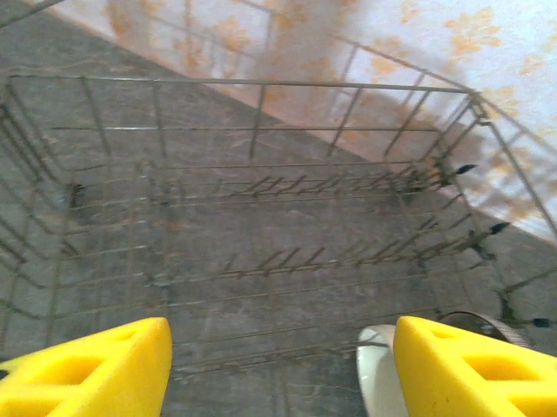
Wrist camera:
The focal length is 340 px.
Let me check the distance from the dish rack near (x=261, y=217) to the white bowl near (x=376, y=377). Tell me briefly.
=> About 230 millimeters apart.
The white bowl near (x=376, y=377) — depth? Tell me briefly.
=> Roughly 332 millimeters from the viewpoint.
which is nearer, point (x=419, y=59) or point (x=456, y=343)
Tell me briefly.
=> It's point (x=456, y=343).
I'd like the distance from the camera to the dish rack near (x=261, y=217). Tell me briefly.
=> Depth: 455 millimeters.
Order point (x=516, y=22) and point (x=335, y=224) by distance to the camera: which is closest? Tell me briefly.
=> Point (x=516, y=22) is in front.
How far does the camera sit from point (x=247, y=288)? Tell me briefly.
=> It's about 402 millimeters away.
How far is point (x=212, y=219) from me, looking through this camera? Tell me briefly.
=> Roughly 440 millimeters.
